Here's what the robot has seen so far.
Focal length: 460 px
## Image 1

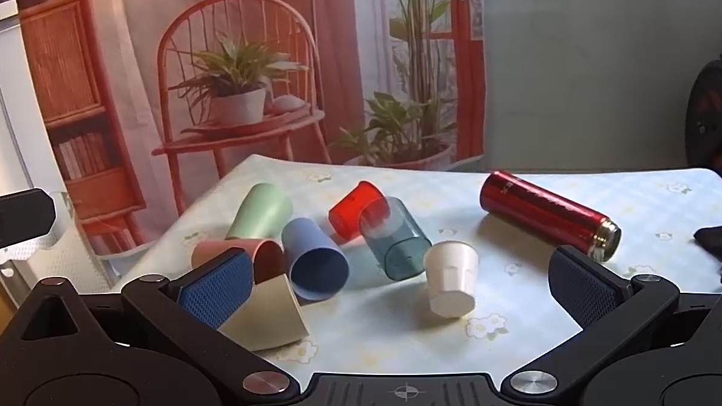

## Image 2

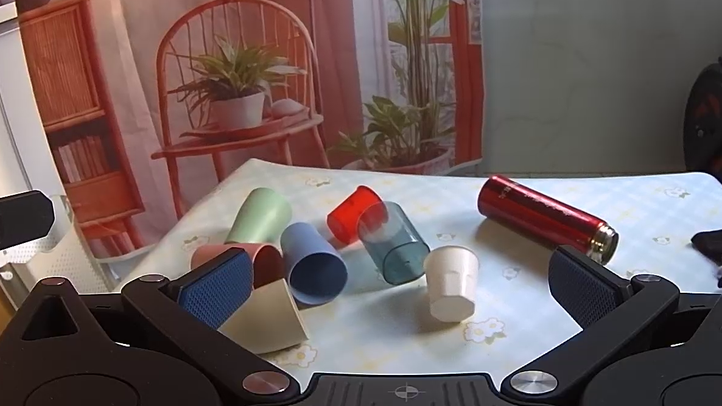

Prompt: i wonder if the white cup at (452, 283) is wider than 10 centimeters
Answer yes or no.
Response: no

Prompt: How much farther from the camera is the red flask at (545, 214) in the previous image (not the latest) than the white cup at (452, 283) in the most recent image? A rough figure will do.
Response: 9 centimeters

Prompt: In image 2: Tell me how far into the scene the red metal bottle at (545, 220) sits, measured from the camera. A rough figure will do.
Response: 55 centimeters

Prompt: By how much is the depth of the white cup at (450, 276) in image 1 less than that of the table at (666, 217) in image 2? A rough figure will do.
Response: 13 centimeters

